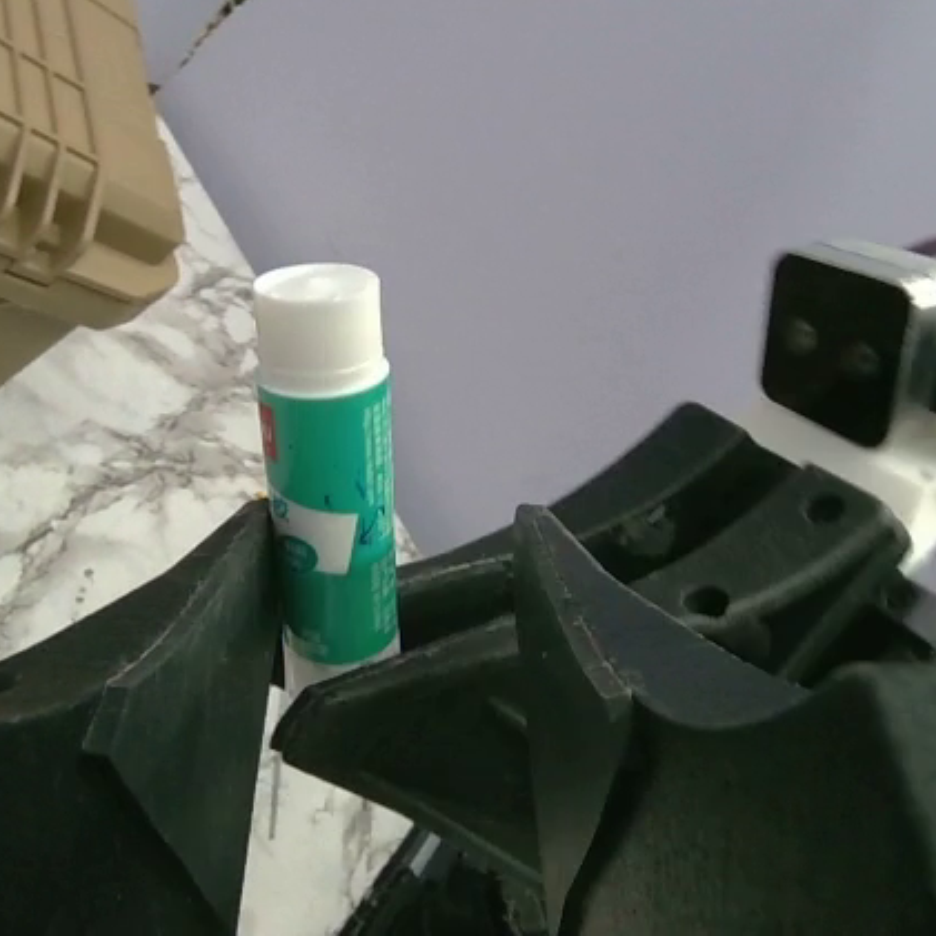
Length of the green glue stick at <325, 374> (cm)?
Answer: 6.5cm
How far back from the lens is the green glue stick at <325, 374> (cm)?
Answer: 12.2cm
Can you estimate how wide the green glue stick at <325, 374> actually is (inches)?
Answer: 0.7in
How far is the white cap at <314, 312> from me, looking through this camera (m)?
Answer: 0.119m
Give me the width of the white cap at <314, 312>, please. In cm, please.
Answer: 1.8cm
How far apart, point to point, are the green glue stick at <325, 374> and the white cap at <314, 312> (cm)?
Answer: 0.9cm
